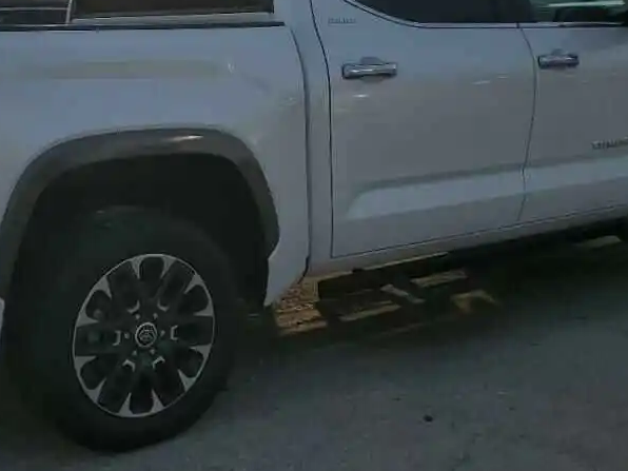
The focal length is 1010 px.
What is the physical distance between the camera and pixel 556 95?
474 centimetres

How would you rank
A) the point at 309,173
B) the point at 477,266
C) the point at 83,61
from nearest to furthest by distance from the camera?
1. the point at 83,61
2. the point at 309,173
3. the point at 477,266

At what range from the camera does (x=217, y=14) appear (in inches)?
164

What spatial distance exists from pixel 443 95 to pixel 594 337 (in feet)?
5.05

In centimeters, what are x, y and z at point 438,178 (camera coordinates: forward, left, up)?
(434, -53, 24)

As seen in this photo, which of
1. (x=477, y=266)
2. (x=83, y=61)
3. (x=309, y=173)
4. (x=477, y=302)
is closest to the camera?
(x=83, y=61)

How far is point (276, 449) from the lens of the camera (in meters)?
3.69

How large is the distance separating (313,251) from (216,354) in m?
0.58

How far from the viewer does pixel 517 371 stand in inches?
178

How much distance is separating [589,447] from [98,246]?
6.21 ft

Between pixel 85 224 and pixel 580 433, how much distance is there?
77.6 inches

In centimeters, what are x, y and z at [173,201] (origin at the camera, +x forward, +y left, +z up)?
(381, 54, 13)

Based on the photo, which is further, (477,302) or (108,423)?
(477,302)

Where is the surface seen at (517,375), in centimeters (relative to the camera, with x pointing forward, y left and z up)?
(446, -87, -60)

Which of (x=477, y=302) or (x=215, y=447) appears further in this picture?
(x=477, y=302)

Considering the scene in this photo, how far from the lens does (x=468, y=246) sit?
15.1ft

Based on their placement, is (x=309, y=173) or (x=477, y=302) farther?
(x=477, y=302)

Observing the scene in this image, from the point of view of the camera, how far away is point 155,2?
454 centimetres

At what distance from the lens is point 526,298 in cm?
566

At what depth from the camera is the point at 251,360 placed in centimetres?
464

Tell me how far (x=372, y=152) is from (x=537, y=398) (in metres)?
1.20

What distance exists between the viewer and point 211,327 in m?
3.66

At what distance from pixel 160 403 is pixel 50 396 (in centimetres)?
44
